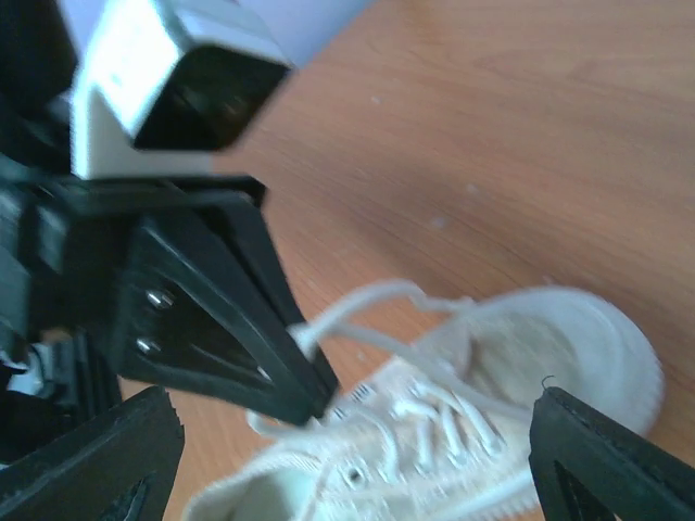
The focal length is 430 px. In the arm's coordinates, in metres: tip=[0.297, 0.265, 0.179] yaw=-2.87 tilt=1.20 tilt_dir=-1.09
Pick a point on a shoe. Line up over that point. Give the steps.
Shoe: pixel (426, 442)
Going straight down, the gripper lands at: (490, 507)
Gap right in the image ≈ -0.021 m
Gap up in the image ≈ 0.026 m
Image right, in the arm's axes = (cos(yaw), sin(yaw)) = (cos(-2.87), sin(-2.87)) = (-0.963, -0.268)
Image up, in the arm's axes = (-sin(yaw), cos(yaw)) = (0.268, -0.963)
Move = gap right * image right + gap up * image up = -0.021 * (-0.963, -0.268) + 0.026 * (0.268, -0.963) = (0.027, -0.019) m
Goal = tip + move = (0.297, 0.265) + (0.027, -0.019) = (0.324, 0.246) m
Distance to move = sqrt(0.027^2 + (-0.019)^2) = 0.033 m
Lined up to begin with (within 0.02 m)? 0.033 >= 0.02, so no
